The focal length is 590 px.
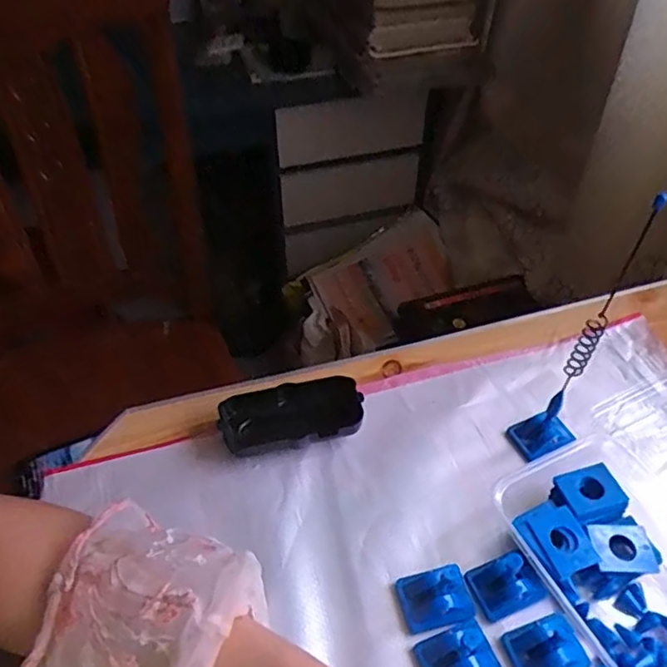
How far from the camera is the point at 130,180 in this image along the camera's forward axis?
961 mm

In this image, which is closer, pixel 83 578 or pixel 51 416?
pixel 83 578

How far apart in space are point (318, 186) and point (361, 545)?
91.7 cm

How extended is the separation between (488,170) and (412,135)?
0.204m

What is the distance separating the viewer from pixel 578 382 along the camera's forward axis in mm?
510

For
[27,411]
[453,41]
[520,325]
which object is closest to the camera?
[520,325]

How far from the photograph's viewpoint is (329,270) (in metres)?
1.299

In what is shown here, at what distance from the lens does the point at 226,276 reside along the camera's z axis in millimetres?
1243

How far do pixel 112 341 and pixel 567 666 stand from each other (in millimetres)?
982

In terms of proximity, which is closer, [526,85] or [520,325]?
[520,325]

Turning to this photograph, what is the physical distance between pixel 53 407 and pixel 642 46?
123.4cm

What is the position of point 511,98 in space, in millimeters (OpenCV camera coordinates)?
(363, -478, 1204)

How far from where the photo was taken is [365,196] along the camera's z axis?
1273mm

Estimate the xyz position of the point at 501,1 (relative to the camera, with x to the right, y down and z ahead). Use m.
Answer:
(0.311, -0.614, 1.095)

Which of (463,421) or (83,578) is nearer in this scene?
(83,578)

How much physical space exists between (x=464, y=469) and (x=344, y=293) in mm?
870

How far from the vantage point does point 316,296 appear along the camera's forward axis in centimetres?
131.4

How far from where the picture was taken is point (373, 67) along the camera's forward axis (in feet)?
3.379

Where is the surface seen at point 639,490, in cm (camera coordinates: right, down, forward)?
(22.8, 11.6, 44.0)

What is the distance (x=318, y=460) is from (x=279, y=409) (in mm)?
55

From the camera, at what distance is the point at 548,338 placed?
1.801 feet

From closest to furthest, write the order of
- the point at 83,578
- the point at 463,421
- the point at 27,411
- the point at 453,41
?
the point at 83,578 < the point at 463,421 < the point at 453,41 < the point at 27,411

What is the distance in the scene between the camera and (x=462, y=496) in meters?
0.437
